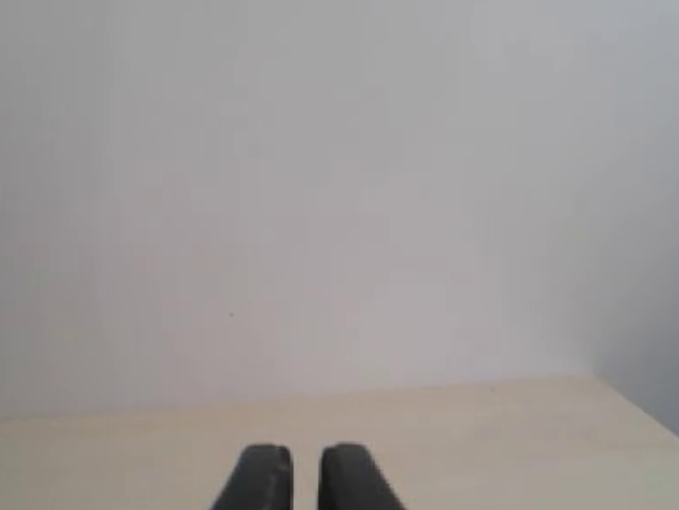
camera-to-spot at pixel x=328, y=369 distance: 74.6 centimeters
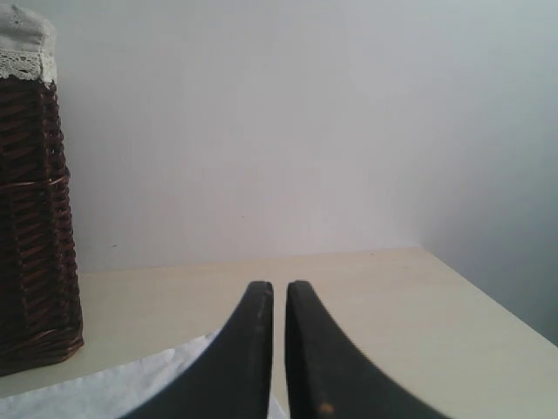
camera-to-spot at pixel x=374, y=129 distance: 70.7 centimeters
